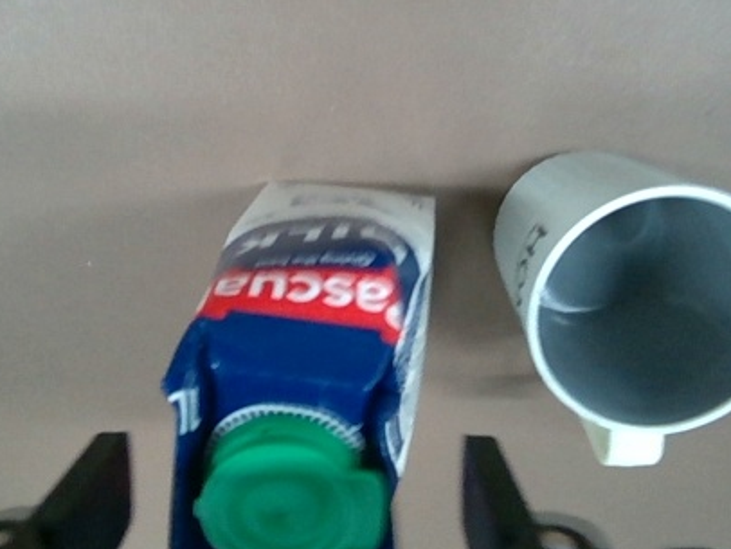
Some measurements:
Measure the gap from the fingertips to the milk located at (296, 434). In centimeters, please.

4.4 cm

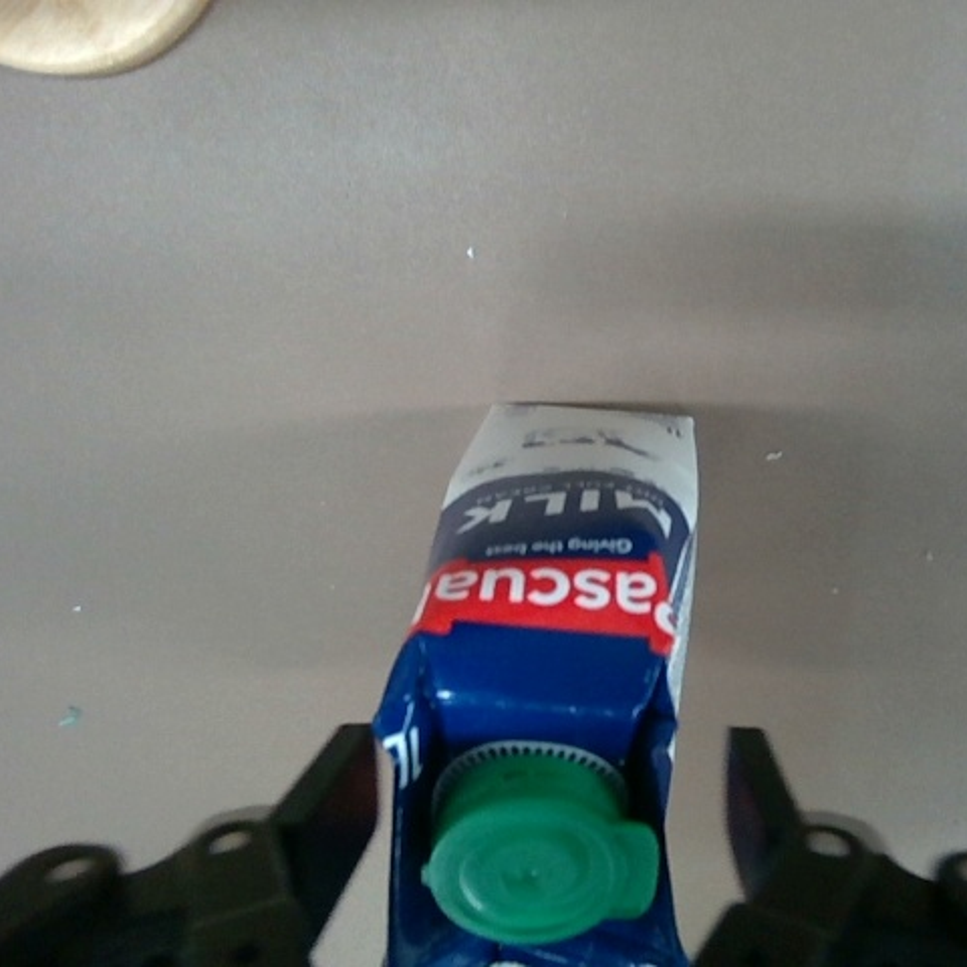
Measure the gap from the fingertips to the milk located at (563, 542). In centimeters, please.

5.6 cm

